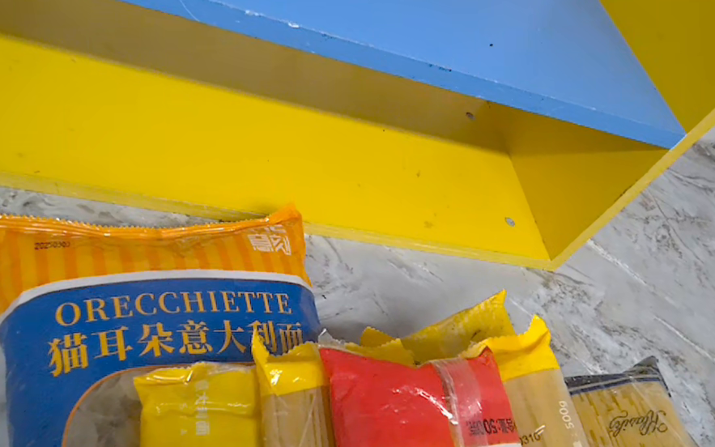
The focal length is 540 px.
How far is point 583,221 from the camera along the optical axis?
45.8 centimetres

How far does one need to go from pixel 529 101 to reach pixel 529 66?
0.026 m

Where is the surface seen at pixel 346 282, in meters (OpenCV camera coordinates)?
(-0.010, 0.042, 0.387)

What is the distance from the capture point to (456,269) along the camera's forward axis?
44.2 cm

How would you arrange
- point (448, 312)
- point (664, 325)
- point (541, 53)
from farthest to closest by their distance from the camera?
point (664, 325)
point (448, 312)
point (541, 53)

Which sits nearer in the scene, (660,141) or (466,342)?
(466,342)

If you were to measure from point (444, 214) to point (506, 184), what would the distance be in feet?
0.297

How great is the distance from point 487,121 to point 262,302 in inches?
13.82

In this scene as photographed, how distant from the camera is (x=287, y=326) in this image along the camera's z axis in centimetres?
28.6

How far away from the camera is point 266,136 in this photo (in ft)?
1.403

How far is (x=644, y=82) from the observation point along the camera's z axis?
419mm

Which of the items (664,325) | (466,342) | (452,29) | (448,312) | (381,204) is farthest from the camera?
(664,325)

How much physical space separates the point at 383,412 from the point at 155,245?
14.8 cm

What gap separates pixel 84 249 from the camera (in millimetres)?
259

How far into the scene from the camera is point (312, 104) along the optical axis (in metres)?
0.471

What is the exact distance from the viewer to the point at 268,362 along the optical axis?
0.738 feet

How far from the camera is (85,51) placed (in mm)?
404

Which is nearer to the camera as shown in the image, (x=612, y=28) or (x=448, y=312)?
(x=448, y=312)

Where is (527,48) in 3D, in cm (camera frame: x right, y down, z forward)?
(10.6, -10.0, 37.7)

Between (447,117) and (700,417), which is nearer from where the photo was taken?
(700,417)

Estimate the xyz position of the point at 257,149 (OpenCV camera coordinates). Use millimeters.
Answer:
(-77, -49, 416)

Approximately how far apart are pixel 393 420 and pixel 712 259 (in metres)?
0.545

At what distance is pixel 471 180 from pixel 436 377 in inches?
11.80
